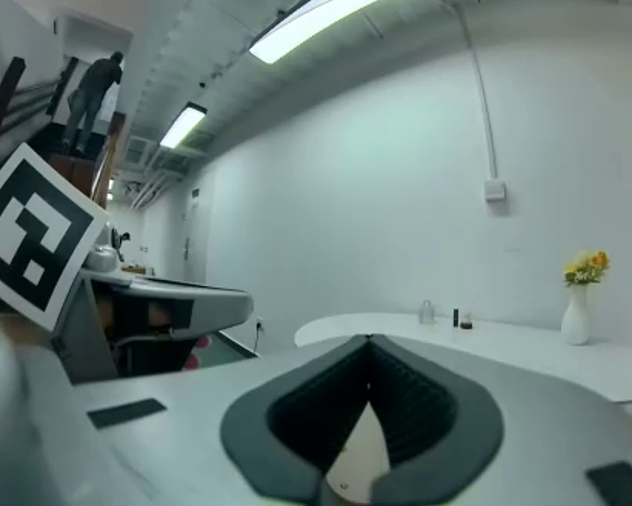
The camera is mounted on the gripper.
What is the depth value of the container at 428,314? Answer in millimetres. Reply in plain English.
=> The camera is separated from the container at 428,314 by 918 millimetres.
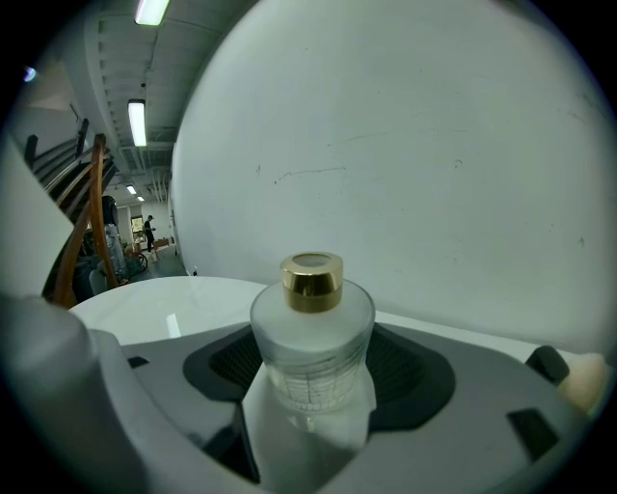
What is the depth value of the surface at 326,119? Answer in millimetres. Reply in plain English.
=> The camera is separated from the surface at 326,119 by 163 millimetres.
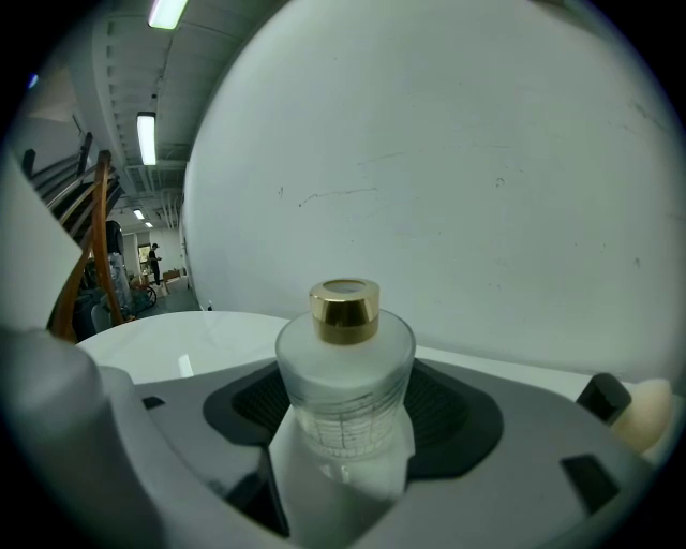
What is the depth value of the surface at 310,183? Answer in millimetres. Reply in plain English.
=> The camera is separated from the surface at 310,183 by 229 millimetres.
